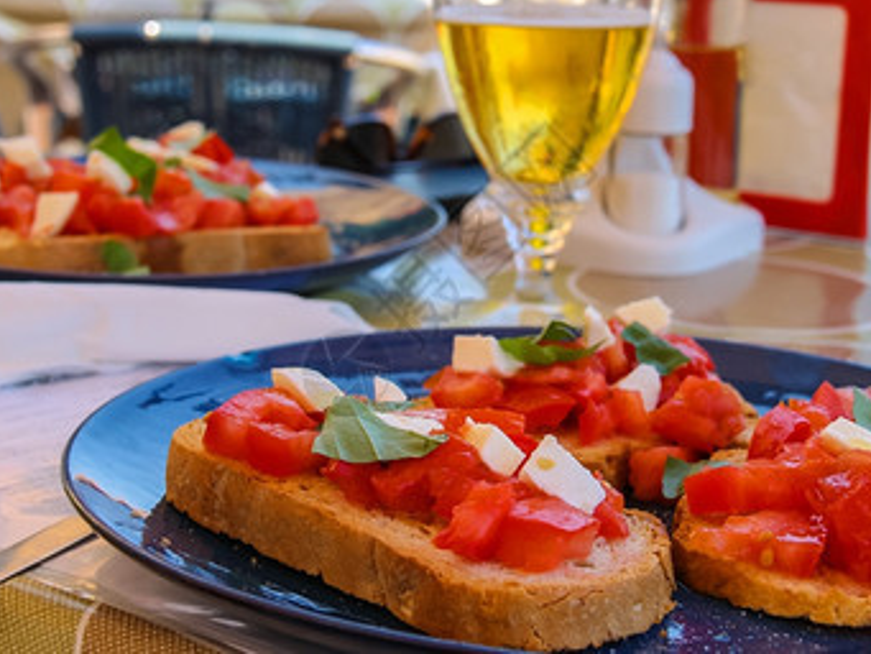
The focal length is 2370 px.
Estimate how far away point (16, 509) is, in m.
0.708
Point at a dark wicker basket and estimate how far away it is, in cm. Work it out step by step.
Position in the image: (215, 80)
Opposite edges: (75, 72), (348, 90)
Span in the image = √((348 − 75)² + (90 − 72)²) = 274 px
Real span ≈ 19.3 cm
Distance from the camera = focal length × real span / span in the image = 2370 × 19.3 / 274 = 166.9 cm
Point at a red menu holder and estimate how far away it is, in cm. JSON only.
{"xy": [839, 88], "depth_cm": 106.4}
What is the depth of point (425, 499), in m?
0.664
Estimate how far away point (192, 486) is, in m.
0.680
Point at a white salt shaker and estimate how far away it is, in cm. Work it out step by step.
Position in the image: (652, 152)
Opposite edges: (639, 233), (667, 49)
Span in the image = √((667 − 639)² + (233 − 49)²) = 186 px
Real span ≈ 8.0 cm
Distance from the camera = focal length × real span / span in the image = 2370 × 8.0 / 186 = 101.9 cm
